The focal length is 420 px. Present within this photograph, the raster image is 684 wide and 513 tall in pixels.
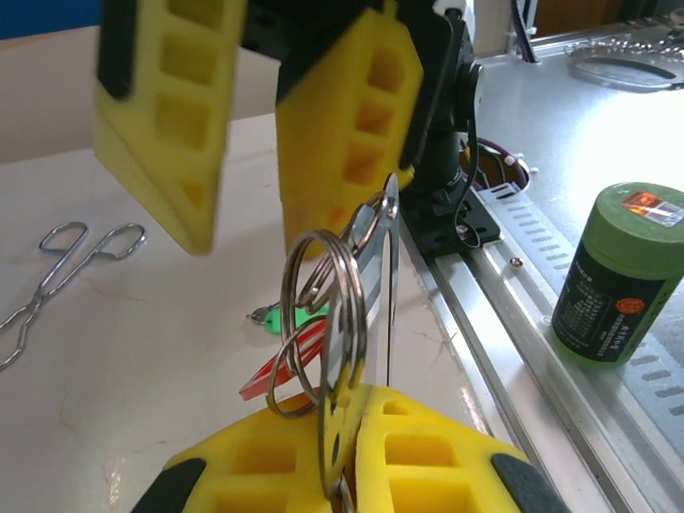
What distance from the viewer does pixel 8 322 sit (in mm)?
341

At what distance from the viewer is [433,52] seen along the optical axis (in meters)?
0.105

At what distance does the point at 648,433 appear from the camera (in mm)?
231

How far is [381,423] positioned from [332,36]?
9.4cm

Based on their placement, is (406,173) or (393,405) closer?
(393,405)

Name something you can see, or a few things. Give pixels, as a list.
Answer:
- keyring (344,321)

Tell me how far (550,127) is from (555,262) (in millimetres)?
225

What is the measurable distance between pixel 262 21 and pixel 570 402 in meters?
0.256

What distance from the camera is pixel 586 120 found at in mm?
481

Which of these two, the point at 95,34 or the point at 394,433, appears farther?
the point at 95,34

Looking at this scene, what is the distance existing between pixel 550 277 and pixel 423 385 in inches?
5.36

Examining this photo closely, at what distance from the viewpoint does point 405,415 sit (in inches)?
3.05

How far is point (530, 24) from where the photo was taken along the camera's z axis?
597mm

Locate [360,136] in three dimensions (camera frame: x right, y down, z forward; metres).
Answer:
(0.004, -0.029, 0.103)

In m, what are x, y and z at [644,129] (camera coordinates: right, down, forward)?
(0.331, -0.138, 0.455)

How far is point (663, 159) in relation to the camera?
16.22 inches

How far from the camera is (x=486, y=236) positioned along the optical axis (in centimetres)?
34.8

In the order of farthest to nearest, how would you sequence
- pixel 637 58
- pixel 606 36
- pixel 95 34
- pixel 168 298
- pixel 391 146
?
pixel 606 36 → pixel 637 58 → pixel 95 34 → pixel 168 298 → pixel 391 146
